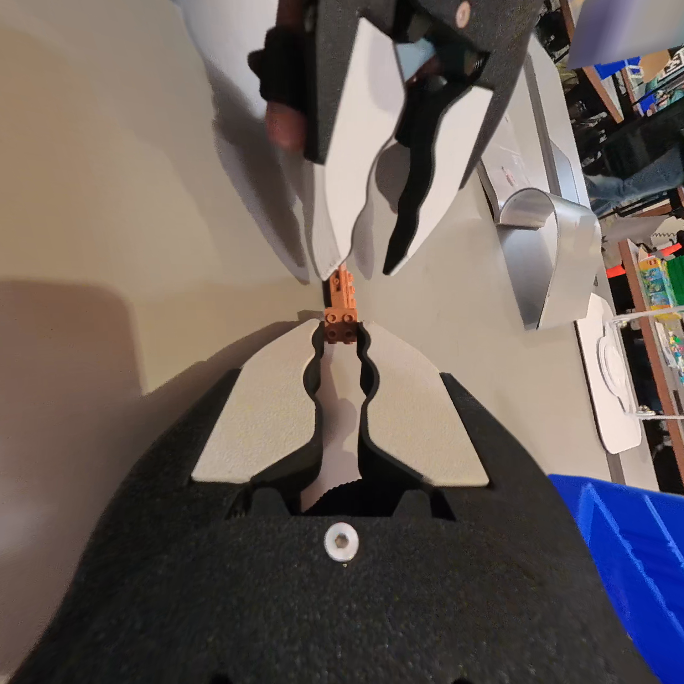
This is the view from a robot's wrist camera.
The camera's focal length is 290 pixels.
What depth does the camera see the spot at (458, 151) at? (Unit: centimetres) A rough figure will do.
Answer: Around 14 cm
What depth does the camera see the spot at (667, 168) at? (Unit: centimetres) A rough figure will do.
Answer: Around 214 cm
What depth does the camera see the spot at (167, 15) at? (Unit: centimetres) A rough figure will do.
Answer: Around 15 cm
